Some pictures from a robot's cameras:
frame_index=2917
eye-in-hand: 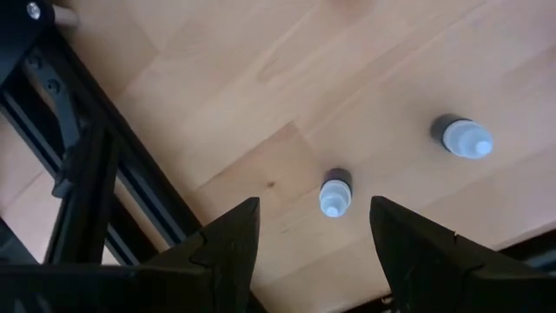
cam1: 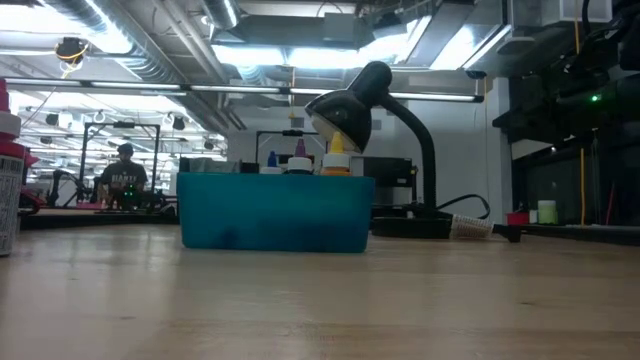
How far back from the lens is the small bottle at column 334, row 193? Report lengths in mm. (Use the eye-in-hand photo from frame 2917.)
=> 161mm
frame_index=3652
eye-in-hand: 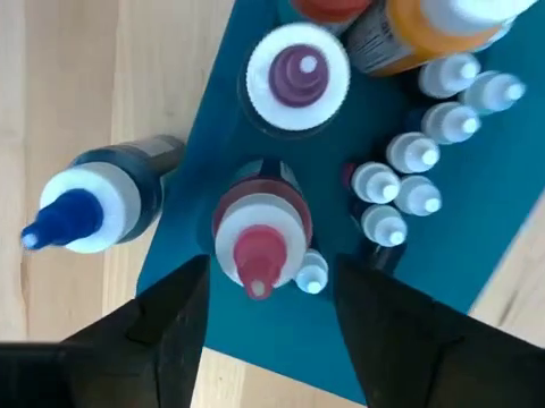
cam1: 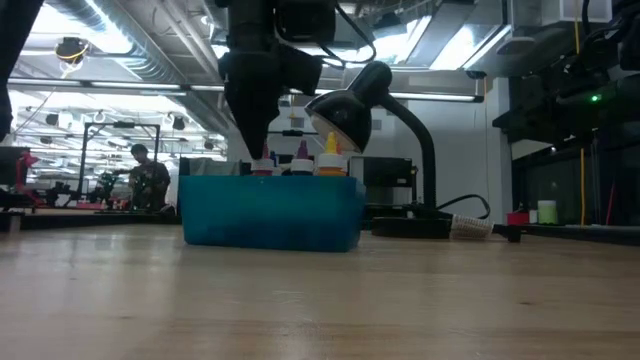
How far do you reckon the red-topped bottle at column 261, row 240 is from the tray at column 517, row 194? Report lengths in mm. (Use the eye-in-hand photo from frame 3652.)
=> 127mm
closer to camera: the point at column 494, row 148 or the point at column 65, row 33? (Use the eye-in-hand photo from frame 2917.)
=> the point at column 494, row 148
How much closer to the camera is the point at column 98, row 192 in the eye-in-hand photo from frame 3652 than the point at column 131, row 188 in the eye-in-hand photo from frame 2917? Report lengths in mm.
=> 104mm
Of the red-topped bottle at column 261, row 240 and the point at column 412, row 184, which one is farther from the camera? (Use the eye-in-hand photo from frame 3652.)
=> the point at column 412, row 184
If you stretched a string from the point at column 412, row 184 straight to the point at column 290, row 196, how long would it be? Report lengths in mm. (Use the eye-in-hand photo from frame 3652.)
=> 74mm
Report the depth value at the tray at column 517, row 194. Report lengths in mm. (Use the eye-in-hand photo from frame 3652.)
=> 166mm
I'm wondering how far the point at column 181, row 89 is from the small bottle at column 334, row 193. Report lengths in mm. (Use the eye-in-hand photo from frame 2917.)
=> 129mm
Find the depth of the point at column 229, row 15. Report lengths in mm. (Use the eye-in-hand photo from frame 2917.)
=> 179mm
